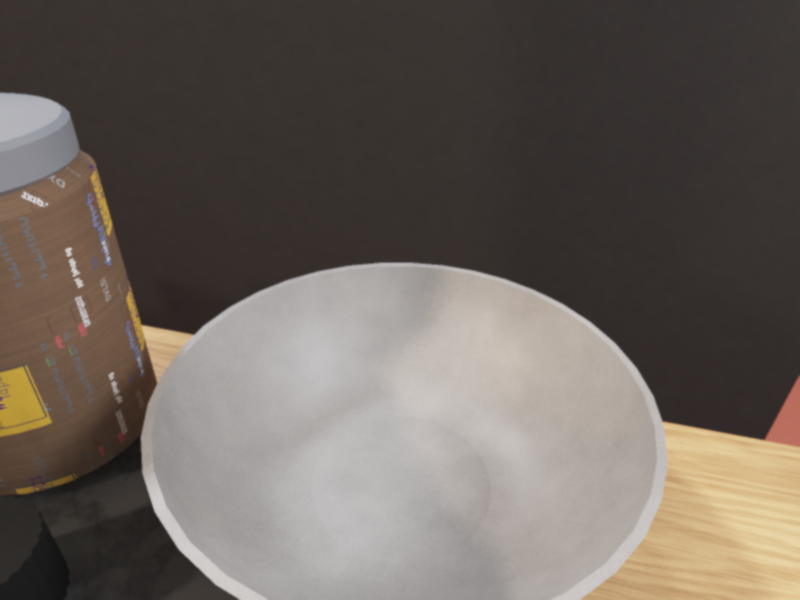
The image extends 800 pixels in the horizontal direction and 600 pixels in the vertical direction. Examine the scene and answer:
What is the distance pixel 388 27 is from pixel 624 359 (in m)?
0.419

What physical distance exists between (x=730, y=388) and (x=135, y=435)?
0.618 meters

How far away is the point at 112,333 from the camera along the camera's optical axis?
8.38 inches

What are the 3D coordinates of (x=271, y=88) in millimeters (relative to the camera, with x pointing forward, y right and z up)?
(576, -130, 215)

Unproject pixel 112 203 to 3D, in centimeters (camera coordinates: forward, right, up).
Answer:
(70.8, -35.9, 12.0)

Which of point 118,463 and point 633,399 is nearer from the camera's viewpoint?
point 633,399

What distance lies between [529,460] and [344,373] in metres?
0.090

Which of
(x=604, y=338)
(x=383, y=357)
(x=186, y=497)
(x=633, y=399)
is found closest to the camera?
(x=186, y=497)

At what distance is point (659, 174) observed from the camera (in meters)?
0.526

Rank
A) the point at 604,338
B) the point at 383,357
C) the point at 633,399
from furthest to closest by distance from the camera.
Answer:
the point at 383,357 > the point at 604,338 > the point at 633,399

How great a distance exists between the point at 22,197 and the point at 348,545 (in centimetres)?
15.5

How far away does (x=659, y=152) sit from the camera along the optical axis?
0.516m

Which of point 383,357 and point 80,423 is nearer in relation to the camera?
point 80,423

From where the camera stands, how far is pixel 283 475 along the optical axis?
8.77 inches

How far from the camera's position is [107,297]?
0.207m

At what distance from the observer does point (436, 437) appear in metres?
0.244

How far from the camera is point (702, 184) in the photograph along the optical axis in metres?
0.521

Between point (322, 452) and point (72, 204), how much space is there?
5.14 inches

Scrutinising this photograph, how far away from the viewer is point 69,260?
18.8cm

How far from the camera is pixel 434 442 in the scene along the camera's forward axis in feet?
0.792

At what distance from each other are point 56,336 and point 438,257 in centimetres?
47.2

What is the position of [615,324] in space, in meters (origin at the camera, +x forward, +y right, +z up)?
(0.621, 0.236, -0.027)

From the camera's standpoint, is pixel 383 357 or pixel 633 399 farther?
pixel 383 357
